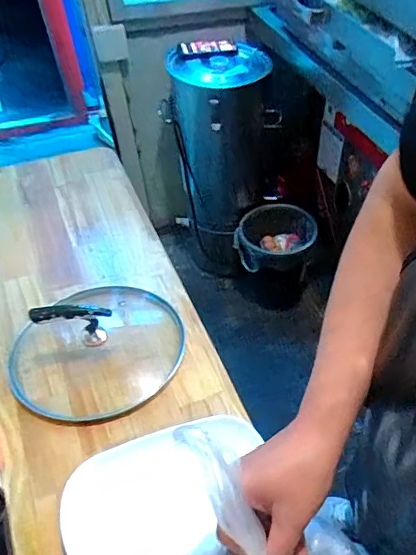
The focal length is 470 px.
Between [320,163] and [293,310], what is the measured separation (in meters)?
0.537

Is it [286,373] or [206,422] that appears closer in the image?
[206,422]

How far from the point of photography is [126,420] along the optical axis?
59.8 cm

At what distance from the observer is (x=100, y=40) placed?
4.462ft

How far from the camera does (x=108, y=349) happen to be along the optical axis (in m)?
0.685

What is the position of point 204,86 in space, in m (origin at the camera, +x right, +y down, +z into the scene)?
(0.004, -0.484, 1.352)

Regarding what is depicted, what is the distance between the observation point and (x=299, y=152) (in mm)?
1699

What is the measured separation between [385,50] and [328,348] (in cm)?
91.2

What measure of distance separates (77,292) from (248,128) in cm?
93.9

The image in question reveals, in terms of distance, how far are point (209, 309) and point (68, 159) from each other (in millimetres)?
911

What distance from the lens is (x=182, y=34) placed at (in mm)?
1463

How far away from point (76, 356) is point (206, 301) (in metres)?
1.146

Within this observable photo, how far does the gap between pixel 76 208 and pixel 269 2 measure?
0.868 metres

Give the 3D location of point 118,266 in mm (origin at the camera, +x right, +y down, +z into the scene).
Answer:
(-141, -11, 817)

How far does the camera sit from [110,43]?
4.567 feet

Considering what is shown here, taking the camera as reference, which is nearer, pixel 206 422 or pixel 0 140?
pixel 206 422

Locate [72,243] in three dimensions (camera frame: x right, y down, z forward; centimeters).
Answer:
(-22.1, -4.8, 85.8)

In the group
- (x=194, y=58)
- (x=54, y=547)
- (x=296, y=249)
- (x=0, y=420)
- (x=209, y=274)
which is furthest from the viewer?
(x=209, y=274)

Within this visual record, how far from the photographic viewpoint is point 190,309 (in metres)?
0.752

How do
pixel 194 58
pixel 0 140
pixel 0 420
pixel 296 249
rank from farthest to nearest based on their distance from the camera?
pixel 0 140 > pixel 296 249 > pixel 194 58 > pixel 0 420

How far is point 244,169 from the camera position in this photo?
1659 millimetres

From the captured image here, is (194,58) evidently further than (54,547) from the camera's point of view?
Yes

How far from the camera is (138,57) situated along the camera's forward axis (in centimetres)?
150.7
